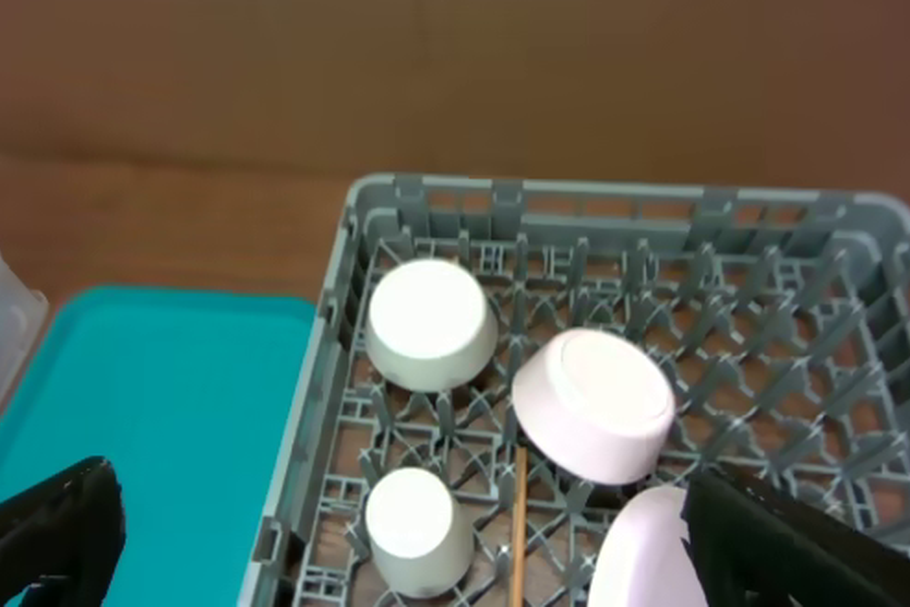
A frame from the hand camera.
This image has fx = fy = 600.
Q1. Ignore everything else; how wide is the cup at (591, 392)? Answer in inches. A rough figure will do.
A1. That'd be about 4 in.

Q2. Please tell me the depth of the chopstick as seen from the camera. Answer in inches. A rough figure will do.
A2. I'd estimate 17 in.

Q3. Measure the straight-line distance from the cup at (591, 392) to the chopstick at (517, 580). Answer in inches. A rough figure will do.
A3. They're about 6 in apart.

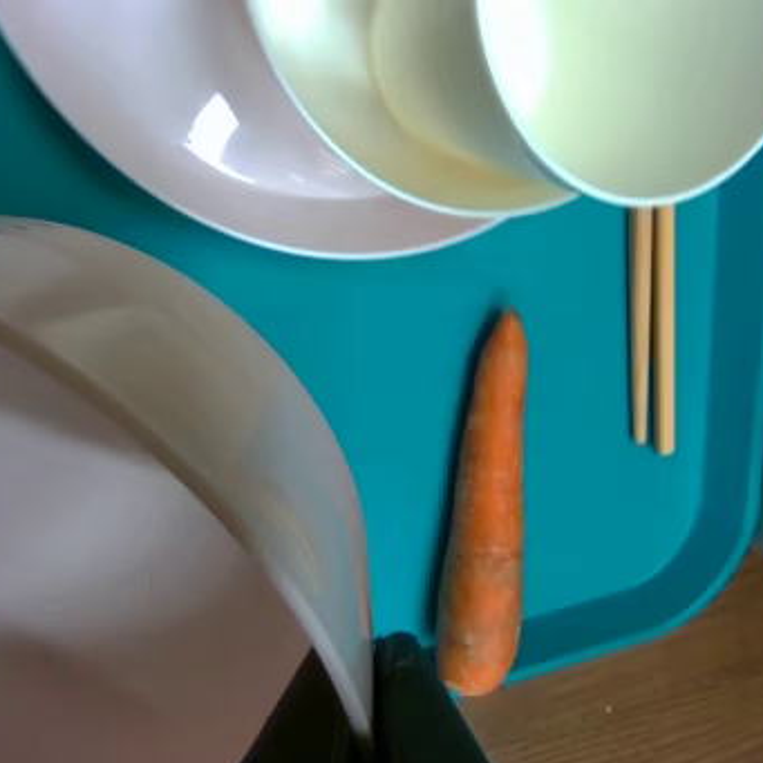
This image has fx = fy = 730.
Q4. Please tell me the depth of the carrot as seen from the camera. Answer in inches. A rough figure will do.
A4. I'd estimate 9 in.

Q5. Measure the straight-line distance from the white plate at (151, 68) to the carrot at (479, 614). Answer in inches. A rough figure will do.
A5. They're about 7 in apart.

